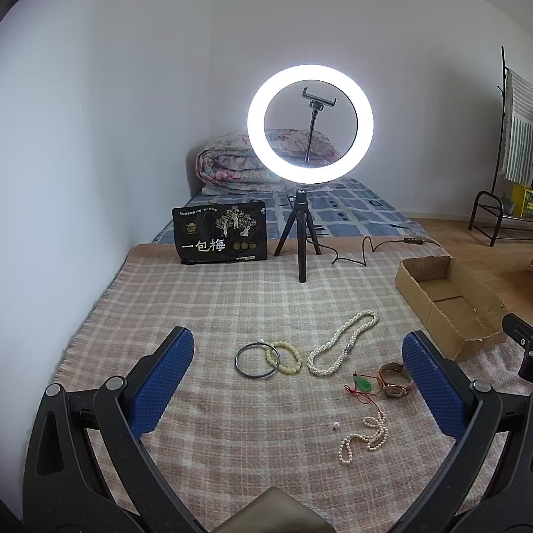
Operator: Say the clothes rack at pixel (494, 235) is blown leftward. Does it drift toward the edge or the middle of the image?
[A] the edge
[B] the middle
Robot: B
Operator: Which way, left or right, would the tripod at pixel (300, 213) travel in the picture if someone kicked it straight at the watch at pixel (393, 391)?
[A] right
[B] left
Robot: A
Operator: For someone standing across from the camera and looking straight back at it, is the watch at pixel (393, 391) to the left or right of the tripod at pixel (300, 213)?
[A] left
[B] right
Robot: A
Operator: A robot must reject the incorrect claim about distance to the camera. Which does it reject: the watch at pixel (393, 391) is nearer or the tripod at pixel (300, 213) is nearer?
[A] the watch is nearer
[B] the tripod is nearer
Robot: B
